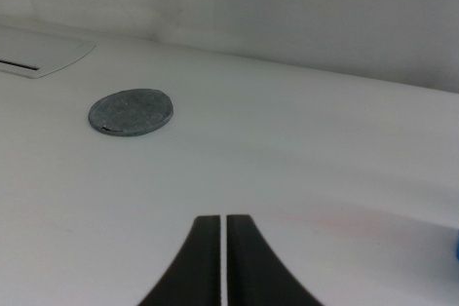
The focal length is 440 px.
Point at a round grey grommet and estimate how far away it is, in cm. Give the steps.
Pixel: (132, 112)
Opposite edges: (89, 112), (172, 112)
Span in pixels = 172 − 89 = 83 px
Physical span ≈ 9.2 cm
Distance from the camera = focal length × physical span / span in pixels = 440 × 9.2 / 83 = 48.8 cm
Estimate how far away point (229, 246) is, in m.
0.100
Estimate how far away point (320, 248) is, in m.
0.323
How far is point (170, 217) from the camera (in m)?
0.349
